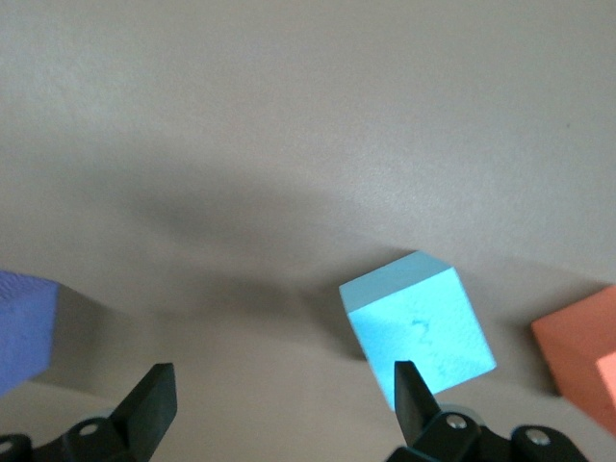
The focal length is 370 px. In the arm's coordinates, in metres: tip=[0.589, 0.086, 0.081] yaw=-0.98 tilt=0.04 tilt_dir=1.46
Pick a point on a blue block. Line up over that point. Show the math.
Blue block: at (409, 308)
Spot straight below the gripper: (296, 309)
Error right in the image ≈ 0.061 m
Error up in the image ≈ 0.018 m
Image right, in the arm's axes = (cos(yaw), sin(yaw)) = (cos(-0.98), sin(-0.98)) = (0.557, -0.830)
Image up, in the arm's axes = (-sin(yaw), cos(yaw)) = (0.830, 0.557)
Move = error right × image right + error up × image up = 0.061 × (0.557, -0.830) + 0.018 × (0.830, 0.557) = (0.049, -0.041) m
Target = tip + move = (0.589, 0.086) + (0.049, -0.041) = (0.638, 0.045) m
Distance to move = √(0.049² + (-0.041)²) = 0.064 m
Lined up before moving (within 0.02 m)? 0.064 ≥ 0.02, so no
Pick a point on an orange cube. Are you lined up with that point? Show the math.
Orange cube: at (576, 336)
Spot straight below the gripper: (296, 309)
Error right in the image ≈ 0.166 m
Error up in the image ≈ -0.008 m
Image right, in the arm's axes = (cos(yaw), sin(yaw)) = (cos(-0.98), sin(-0.98)) = (0.557, -0.830)
Image up, in the arm's axes = (-sin(yaw), cos(yaw)) = (0.830, 0.557)
Move = error right × image right + error up × image up = 0.166 × (0.557, -0.830) + (-0.008) × (0.830, 0.557) = (0.086, -0.142) m
Target = tip + move = (0.589, 0.086) + (0.086, -0.142) = (0.675, -0.056) m
Distance to move = √(0.086² + (-0.142)²) = 0.166 m
Lined up (within 0.02 m)? 0.166 ≥ 0.02, so no
